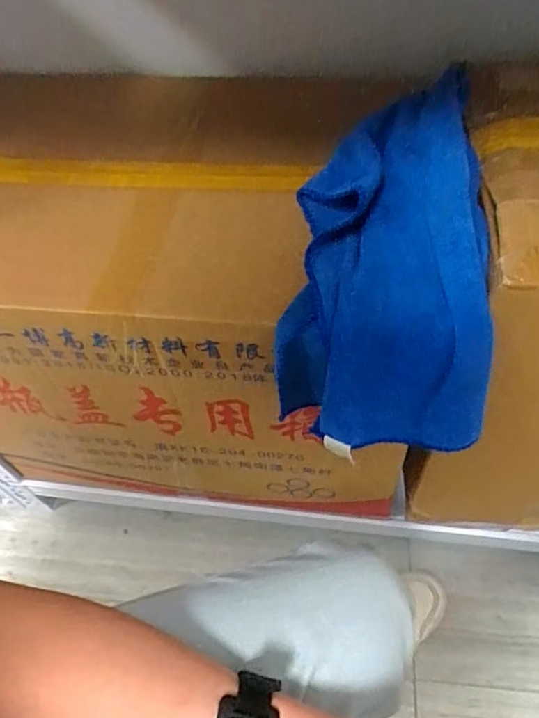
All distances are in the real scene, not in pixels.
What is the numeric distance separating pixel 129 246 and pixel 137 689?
0.387 metres

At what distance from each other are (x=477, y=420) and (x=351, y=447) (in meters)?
0.111

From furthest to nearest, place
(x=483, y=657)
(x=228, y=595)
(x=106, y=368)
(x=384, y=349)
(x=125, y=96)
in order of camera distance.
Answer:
(x=483, y=657)
(x=125, y=96)
(x=106, y=368)
(x=384, y=349)
(x=228, y=595)

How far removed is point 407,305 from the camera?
428mm

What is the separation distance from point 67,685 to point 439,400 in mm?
325

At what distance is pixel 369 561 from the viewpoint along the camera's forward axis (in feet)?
1.364

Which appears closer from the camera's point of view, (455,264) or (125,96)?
(455,264)

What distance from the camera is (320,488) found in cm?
73.9

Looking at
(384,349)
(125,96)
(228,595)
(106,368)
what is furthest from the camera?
(125,96)

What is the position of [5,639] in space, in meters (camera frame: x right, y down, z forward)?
(-0.144, 0.153, 0.299)

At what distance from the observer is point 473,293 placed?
40.4 centimetres

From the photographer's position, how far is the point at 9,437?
2.485ft

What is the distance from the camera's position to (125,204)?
58.4 centimetres

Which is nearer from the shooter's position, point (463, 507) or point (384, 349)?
point (384, 349)

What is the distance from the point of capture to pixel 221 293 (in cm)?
48.9

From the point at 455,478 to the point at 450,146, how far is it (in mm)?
407

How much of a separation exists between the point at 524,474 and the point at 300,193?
42.3 centimetres

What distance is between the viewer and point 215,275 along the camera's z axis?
0.507 metres

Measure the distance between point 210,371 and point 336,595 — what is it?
9.23 inches

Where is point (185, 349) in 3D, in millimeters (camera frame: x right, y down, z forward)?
(-77, -9, 503)

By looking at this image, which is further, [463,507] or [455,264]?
[463,507]

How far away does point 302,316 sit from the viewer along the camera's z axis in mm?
454

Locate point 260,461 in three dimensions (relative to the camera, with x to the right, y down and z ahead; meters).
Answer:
(-0.011, 0.129, 0.692)
